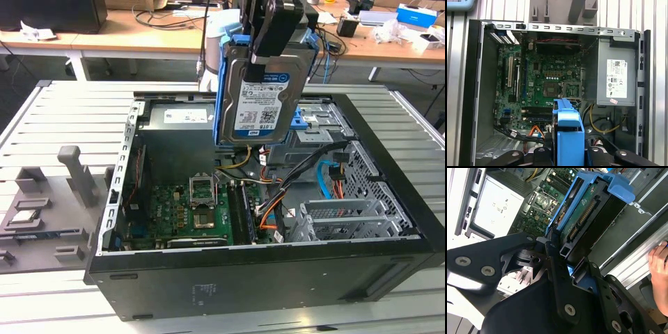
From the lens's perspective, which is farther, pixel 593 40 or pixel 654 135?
pixel 654 135

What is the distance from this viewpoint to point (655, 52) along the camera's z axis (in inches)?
19.06

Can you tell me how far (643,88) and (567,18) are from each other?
301mm

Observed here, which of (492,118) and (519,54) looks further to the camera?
(519,54)

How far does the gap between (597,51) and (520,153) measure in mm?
267

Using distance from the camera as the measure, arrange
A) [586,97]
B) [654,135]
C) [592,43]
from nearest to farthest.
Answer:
1. [592,43]
2. [586,97]
3. [654,135]

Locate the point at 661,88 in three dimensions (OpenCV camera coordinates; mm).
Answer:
(327, 18, 481)

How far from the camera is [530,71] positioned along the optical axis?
44.5 cm

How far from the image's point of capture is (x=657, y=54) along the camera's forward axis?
484mm

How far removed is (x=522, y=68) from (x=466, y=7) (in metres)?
0.25

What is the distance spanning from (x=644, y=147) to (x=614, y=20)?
37.4 centimetres

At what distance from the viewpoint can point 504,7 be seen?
468 mm

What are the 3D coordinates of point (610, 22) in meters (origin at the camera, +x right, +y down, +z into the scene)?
(0.167, -0.191, 0.482)

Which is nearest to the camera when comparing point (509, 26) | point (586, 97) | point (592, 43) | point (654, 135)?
point (509, 26)

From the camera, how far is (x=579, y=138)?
118 mm

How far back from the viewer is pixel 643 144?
29.7 cm

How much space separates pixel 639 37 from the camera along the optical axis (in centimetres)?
30.7

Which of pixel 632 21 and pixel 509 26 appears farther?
pixel 632 21

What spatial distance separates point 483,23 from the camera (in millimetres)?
293

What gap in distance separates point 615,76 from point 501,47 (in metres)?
0.32

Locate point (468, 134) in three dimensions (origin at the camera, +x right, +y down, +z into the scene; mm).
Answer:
(-165, 95, 280)

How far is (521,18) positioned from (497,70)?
0.586 feet

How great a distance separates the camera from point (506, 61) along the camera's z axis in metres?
0.44
